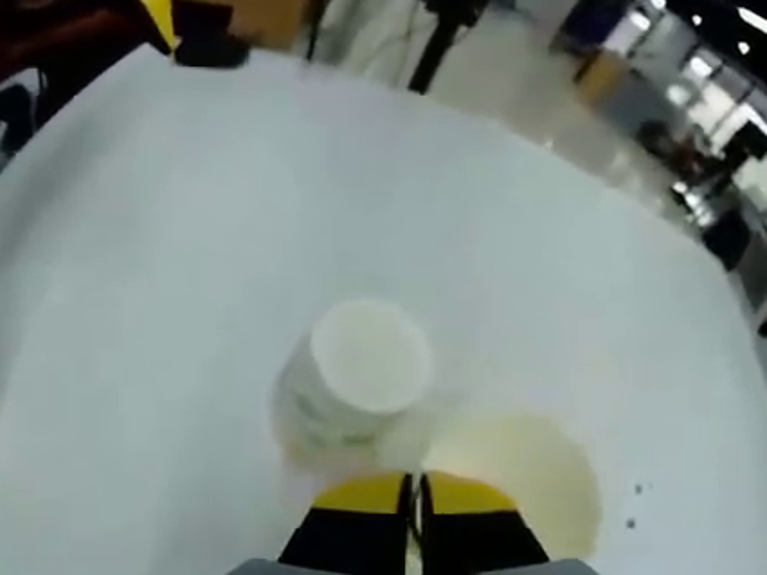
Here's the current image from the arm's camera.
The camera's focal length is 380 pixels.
Judging by the image, how wide do you think the cup near 360,368 is? In inches, please. Roughly is fine. Number only. 2
